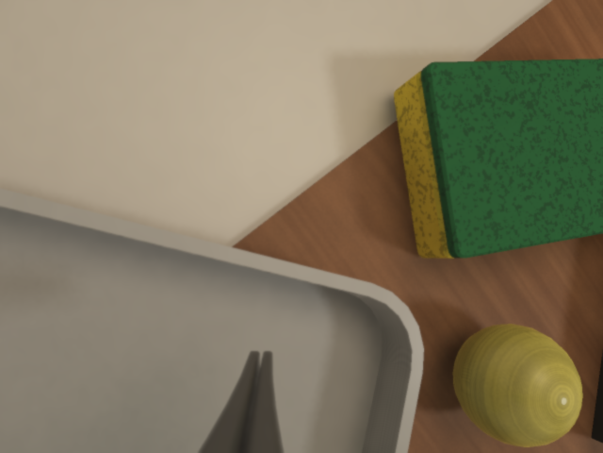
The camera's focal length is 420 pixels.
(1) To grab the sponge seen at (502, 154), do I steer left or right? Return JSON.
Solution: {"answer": "right"}
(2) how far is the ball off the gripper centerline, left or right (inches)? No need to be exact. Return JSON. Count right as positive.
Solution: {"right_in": 3}
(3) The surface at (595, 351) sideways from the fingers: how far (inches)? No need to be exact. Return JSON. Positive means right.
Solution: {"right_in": 6}
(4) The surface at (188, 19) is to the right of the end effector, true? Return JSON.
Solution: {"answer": false}
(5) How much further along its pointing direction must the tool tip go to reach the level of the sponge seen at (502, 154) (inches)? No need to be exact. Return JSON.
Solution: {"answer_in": 3}
